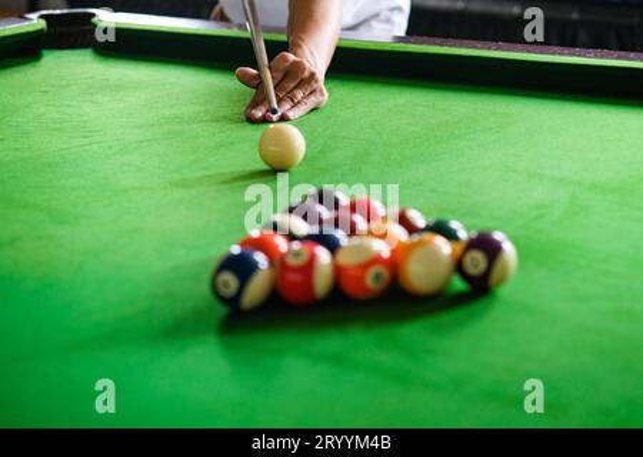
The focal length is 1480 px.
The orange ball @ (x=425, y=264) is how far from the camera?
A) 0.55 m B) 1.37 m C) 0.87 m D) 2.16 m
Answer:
B) 1.37 m
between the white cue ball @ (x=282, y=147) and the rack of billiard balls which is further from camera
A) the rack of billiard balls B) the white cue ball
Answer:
B) the white cue ball
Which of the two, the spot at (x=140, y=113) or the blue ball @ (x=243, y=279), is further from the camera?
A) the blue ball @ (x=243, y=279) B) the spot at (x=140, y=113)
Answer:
B) the spot at (x=140, y=113)
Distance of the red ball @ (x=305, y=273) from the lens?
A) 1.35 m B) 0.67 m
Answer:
A) 1.35 m
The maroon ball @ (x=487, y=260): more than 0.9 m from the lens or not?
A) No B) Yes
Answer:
B) Yes
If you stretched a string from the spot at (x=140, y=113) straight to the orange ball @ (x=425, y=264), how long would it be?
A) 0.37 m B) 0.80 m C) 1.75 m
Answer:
B) 0.80 m
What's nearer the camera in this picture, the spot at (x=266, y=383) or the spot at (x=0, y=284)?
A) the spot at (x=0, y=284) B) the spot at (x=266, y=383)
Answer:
B) the spot at (x=266, y=383)
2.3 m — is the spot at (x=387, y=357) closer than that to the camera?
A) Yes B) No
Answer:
A) Yes
